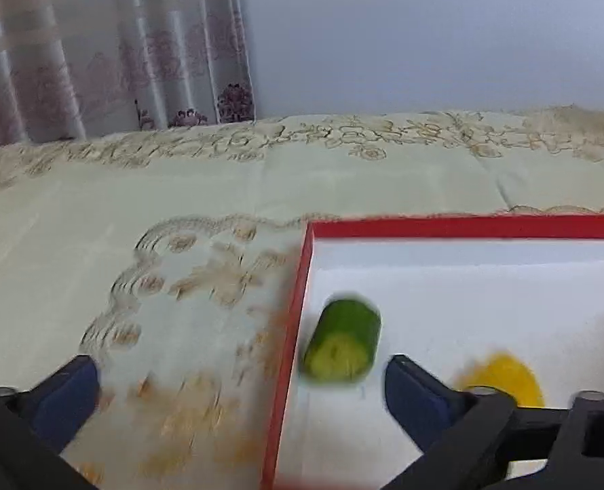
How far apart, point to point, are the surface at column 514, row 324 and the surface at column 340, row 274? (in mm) About 114 mm apart.
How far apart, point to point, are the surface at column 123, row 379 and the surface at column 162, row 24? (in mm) About 1012 mm apart.
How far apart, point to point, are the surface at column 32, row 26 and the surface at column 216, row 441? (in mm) About 845 mm apart.
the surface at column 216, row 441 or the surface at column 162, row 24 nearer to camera The surface at column 216, row 441 is closest.
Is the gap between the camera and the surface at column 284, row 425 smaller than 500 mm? Yes.
